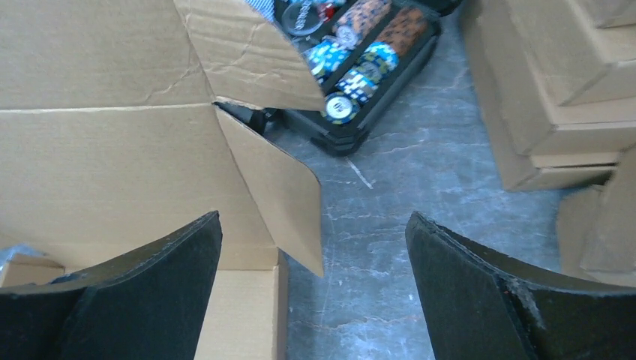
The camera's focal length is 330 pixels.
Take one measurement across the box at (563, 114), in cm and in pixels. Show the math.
Actual span: about 15.6 cm
Edge pixels: (486, 56), (617, 155)
Span in the image = sqrt((617 - 486)^2 + (155 - 56)^2) = 164 px
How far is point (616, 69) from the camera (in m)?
0.232
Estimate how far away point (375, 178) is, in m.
0.377
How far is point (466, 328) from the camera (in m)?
0.089
